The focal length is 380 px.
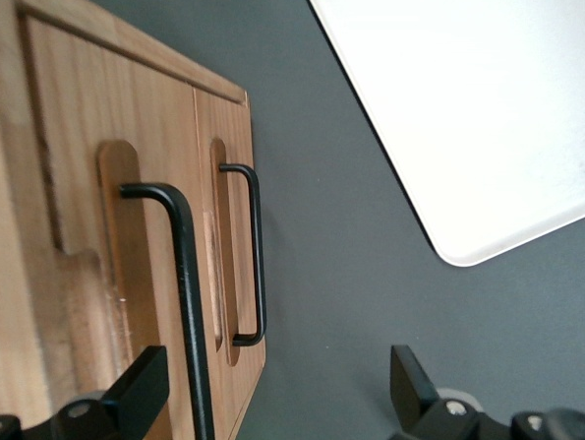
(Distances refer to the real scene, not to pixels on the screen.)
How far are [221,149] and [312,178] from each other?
149 millimetres

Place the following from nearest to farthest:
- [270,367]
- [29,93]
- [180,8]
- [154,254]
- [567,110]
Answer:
[29,93], [154,254], [567,110], [180,8], [270,367]

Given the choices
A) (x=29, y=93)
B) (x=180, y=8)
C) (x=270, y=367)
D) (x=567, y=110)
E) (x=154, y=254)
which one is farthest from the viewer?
(x=270, y=367)

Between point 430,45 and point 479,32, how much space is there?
0.051 metres

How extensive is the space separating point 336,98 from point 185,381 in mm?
328

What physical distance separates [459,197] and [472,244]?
5.8cm

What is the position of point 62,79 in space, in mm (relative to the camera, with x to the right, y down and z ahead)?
(-94, -58, 156)

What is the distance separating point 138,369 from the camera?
12.4 cm

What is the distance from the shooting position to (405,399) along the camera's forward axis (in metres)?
0.113

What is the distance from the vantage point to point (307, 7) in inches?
16.39

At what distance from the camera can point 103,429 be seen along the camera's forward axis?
0.090 m

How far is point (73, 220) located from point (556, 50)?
46.5 cm

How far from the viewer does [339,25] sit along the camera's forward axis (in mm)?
414

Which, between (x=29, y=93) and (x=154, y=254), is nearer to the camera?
(x=29, y=93)

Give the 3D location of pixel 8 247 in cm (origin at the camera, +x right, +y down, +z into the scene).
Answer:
(-10.2, 1.0, 13.6)

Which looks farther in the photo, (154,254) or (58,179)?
(154,254)

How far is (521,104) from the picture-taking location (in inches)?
15.79

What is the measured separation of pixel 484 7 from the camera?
390 mm

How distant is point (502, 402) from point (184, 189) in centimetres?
47.0

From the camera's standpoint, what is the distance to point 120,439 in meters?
0.083

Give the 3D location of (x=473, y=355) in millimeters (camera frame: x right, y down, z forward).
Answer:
(225, 169, 463)

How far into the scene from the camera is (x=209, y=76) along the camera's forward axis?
0.318 m

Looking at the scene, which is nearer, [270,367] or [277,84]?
[277,84]
